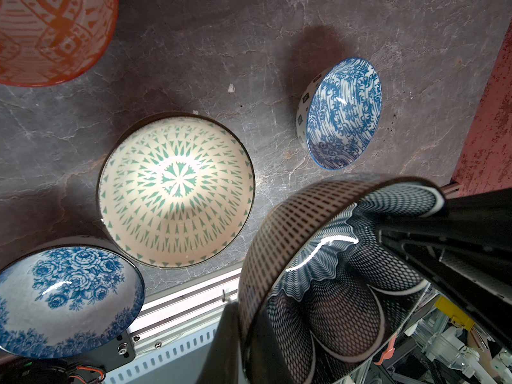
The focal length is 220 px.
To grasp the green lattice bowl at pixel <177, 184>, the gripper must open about 0.11 m.
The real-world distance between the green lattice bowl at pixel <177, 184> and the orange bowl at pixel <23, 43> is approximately 0.14 m.
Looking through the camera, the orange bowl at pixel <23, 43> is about 0.15 m away.
